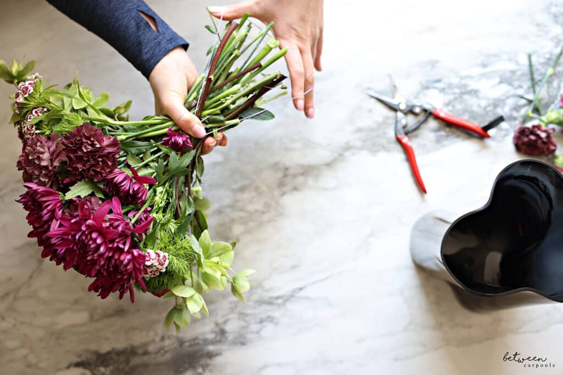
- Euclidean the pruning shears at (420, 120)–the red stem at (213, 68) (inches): 13.5
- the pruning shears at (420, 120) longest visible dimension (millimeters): 189
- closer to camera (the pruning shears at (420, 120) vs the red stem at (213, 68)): red stem
